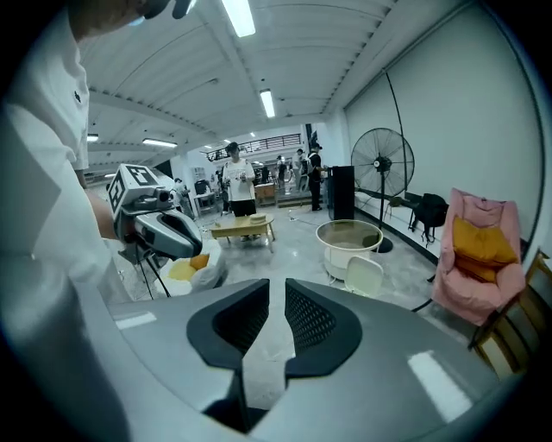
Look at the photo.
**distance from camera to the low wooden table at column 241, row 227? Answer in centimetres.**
167.3 cm

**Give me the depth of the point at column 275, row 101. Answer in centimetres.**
259.2 cm

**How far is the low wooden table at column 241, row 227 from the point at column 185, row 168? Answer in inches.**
194.1 in

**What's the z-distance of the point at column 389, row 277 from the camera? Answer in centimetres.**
95.4 cm

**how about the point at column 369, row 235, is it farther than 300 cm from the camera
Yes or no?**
no

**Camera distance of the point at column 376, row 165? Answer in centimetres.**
120.7 cm

